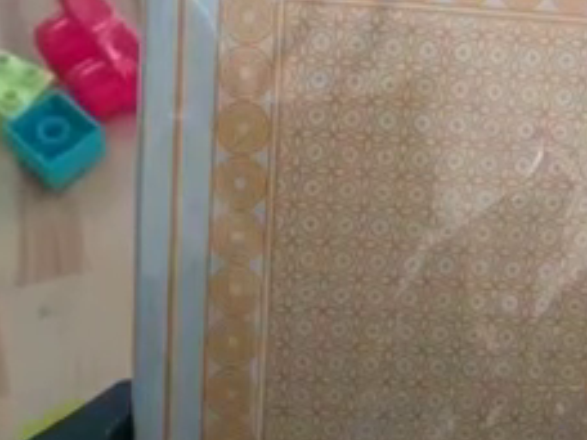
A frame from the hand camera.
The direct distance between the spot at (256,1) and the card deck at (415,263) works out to 3.1 cm.
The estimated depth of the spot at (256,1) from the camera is 8.7 cm.
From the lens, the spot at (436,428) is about 9.0 cm away.
